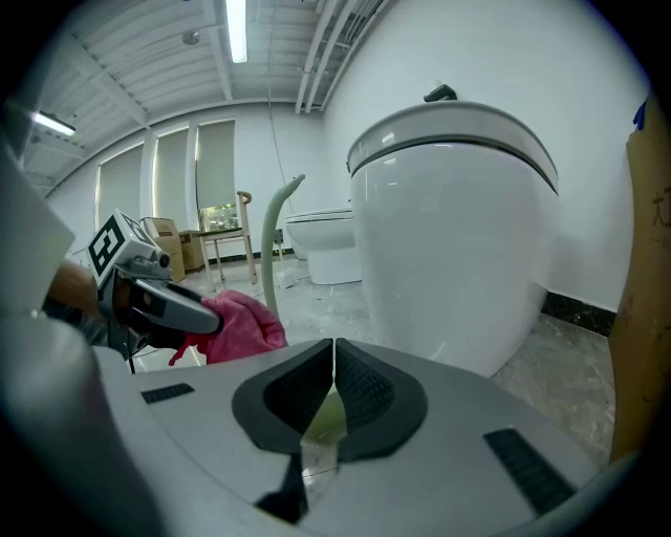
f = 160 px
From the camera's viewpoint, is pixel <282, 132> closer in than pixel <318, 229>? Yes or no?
no
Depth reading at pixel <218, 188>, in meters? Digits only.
2.05
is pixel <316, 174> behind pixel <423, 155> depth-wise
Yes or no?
yes
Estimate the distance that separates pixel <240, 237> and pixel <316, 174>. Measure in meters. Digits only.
1.56
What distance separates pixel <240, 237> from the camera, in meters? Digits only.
2.22
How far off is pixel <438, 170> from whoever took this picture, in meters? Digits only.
0.13
